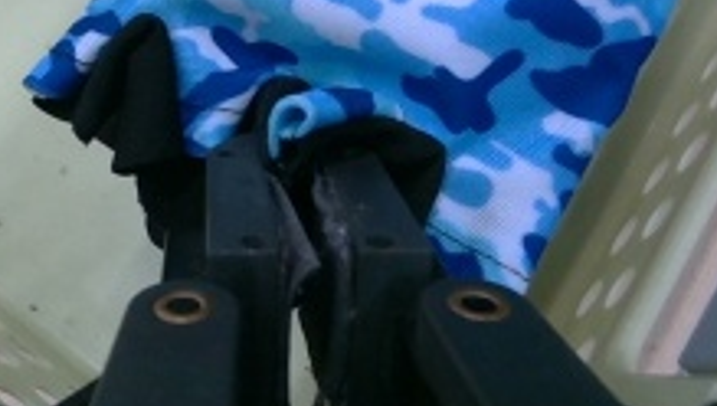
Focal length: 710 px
Query: Work out which of the glove located at [420, 27] and the surface at [646, 96] is closer to the camera.
Result: The glove located at [420, 27].
Query: Work out which of the surface at [76, 365] and the surface at [142, 99] is closer to the camera.
Result: The surface at [142, 99].
Query: Work out which of the surface at [568, 296] and the surface at [515, 188] is closer to the camera.
Result: The surface at [515, 188].
Query: Work out which of the surface at [47, 299] and the surface at [342, 40] is closer to the camera.
Result: The surface at [342, 40].
